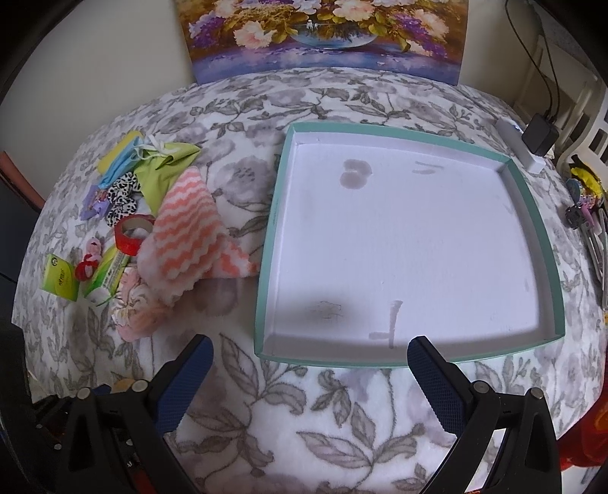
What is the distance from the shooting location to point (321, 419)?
0.14m

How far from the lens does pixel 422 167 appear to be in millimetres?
222

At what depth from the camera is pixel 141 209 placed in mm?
235

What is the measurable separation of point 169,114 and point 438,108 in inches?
19.67

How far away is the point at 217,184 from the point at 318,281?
158mm

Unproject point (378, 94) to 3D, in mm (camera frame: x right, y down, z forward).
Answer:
(113, -278, 286)

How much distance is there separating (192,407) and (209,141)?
1.037 ft

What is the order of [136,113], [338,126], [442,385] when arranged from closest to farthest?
[442,385] < [338,126] < [136,113]

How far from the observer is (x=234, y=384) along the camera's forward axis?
0.16 meters

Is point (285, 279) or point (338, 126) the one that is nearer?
point (285, 279)

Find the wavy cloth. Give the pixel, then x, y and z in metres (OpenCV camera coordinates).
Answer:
[189,220], at (-0.098, -0.039, 0.174)

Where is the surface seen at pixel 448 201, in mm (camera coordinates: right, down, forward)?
(146, -68, 204)

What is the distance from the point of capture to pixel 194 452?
0.441ft

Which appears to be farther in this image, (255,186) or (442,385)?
(255,186)

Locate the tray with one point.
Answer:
(528, 212)

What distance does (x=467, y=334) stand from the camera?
0.514 feet

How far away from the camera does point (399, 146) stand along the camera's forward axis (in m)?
0.23

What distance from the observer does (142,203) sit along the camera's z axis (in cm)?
23.9

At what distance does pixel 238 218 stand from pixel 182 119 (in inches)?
11.26
